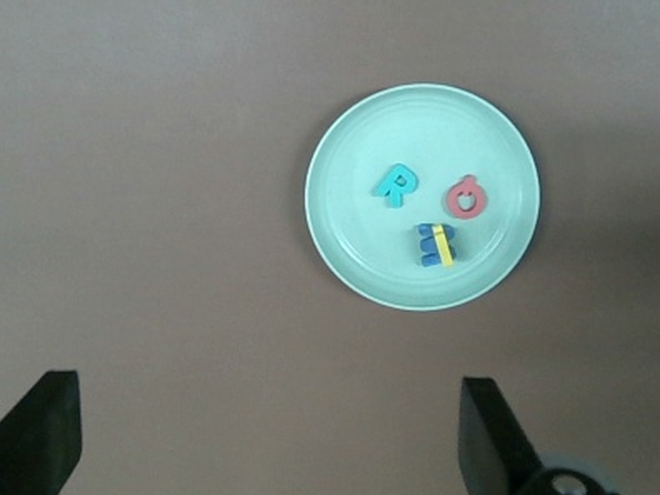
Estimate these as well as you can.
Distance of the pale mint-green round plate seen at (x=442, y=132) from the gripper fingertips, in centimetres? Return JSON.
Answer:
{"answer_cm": 42.8}
